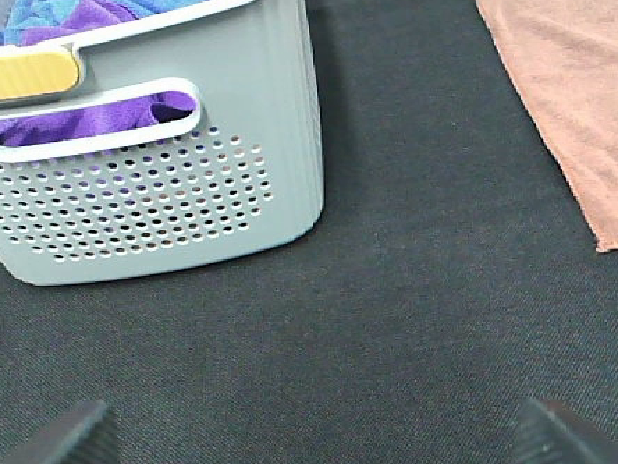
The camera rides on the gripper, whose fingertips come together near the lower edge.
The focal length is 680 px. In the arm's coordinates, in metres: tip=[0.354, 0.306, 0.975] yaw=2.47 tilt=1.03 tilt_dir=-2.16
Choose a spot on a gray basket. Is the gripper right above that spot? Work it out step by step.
Gray basket: pixel (220, 184)
Going straight down, the gripper lands: below the picture
Error right in the picture ≈ -0.076 m
Error up in the picture ≈ 0.245 m
Picture right, in the arm's axes = (cos(yaw), sin(yaw)) = (cos(2.47), sin(2.47)) = (-0.783, 0.622)
Picture up, in the arm's axes = (-sin(yaw), cos(yaw)) = (-0.622, -0.783)
Move = error right * picture right + error up * picture up = -0.076 * (-0.783, 0.622) + 0.245 * (-0.622, -0.783) = (-0.093, -0.239) m
Goal = tip + move = (0.354, 0.306) + (-0.093, -0.239) = (0.261, 0.067) m
Distance to move = sqrt((-0.093)^2 + (-0.239)^2) = 0.256 m
Lined up (within 0.02 m)? 0.256 >= 0.02, so no
